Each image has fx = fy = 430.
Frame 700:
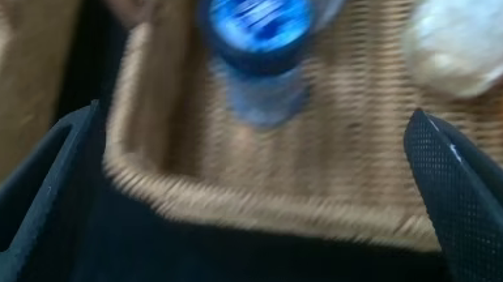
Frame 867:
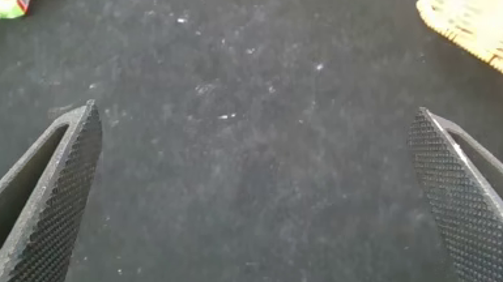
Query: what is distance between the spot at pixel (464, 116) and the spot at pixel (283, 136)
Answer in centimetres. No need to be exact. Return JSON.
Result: {"value_cm": 11}
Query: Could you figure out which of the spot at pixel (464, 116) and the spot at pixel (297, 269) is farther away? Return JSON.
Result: {"value": "spot at pixel (464, 116)"}
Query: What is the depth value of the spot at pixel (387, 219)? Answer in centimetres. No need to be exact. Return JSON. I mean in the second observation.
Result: {"value_cm": 24}
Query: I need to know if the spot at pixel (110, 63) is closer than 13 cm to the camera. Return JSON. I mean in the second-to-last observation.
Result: {"value": false}
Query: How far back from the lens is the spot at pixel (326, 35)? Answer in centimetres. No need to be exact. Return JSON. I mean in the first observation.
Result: {"value_cm": 28}
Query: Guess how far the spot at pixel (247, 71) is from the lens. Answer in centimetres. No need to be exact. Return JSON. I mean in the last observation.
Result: {"value_cm": 30}
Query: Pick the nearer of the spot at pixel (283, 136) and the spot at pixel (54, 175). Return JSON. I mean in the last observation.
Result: {"value": "spot at pixel (54, 175)"}
